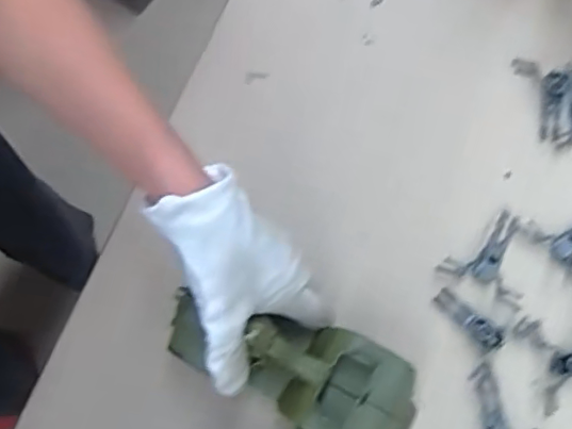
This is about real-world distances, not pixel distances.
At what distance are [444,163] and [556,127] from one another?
10.8cm

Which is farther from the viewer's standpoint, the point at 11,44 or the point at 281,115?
the point at 281,115

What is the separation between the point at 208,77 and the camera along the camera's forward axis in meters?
0.546

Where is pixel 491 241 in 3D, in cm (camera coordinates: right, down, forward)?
(17.5, 2.3, 51.6)

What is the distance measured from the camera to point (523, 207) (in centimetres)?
53.0

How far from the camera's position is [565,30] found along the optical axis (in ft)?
1.880

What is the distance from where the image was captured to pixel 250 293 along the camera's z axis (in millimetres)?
400

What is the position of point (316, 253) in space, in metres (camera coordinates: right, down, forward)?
(0.026, 0.033, 0.513)

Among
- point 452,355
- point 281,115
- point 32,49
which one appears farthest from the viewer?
point 281,115

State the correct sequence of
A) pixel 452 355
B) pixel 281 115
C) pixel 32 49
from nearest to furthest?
pixel 32 49, pixel 452 355, pixel 281 115

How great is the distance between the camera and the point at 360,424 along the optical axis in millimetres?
412

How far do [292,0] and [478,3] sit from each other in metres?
0.178

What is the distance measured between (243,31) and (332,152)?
139 mm

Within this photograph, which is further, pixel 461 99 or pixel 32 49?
pixel 461 99

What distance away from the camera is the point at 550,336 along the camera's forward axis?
489mm

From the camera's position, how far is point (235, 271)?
38.8cm

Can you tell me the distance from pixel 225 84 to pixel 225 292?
0.762ft

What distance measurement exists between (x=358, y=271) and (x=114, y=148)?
231 mm

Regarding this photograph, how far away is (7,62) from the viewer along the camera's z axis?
1.265ft

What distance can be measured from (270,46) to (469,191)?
22.2 cm

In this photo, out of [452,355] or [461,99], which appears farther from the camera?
[461,99]

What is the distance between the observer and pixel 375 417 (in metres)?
0.413

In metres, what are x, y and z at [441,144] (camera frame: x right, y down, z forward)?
(0.141, -0.063, 0.554)
